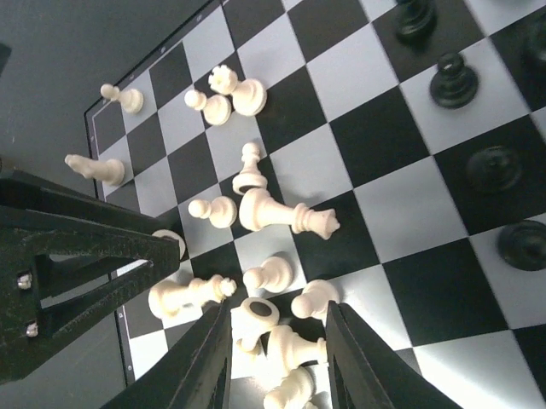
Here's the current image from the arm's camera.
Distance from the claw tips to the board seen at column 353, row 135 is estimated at 8.2 cm.
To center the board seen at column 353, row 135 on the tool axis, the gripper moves 3.1 cm right and 3.7 cm up.
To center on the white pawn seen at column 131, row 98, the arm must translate left.
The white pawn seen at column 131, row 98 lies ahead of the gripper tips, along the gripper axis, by 14.4 cm.
